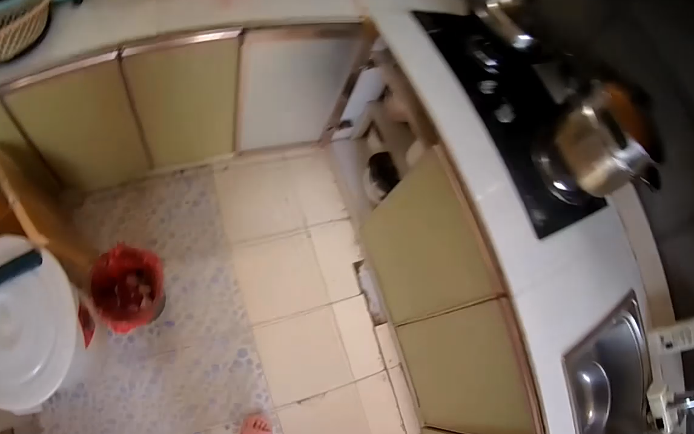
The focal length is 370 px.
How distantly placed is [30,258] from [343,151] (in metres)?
1.222

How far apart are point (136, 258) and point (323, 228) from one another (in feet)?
2.303

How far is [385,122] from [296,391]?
1003 mm

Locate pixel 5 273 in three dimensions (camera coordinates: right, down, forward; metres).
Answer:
(-0.844, 0.141, 0.625)

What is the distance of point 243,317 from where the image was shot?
121.6 centimetres

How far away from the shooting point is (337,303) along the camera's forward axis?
1.354 meters

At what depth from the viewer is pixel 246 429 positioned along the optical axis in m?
1.070

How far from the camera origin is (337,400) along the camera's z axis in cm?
122.6

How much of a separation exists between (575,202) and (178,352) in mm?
1297

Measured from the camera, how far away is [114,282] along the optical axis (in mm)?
982

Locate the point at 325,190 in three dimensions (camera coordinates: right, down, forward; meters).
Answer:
(-0.086, -0.108, 1.500)

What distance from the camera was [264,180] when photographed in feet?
4.675

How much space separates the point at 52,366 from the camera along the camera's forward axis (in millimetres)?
601

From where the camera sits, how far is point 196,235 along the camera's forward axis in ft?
4.233

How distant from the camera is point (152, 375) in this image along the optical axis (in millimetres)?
1040

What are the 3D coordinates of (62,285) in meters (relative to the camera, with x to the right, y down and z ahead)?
(-0.655, 0.161, 0.668)
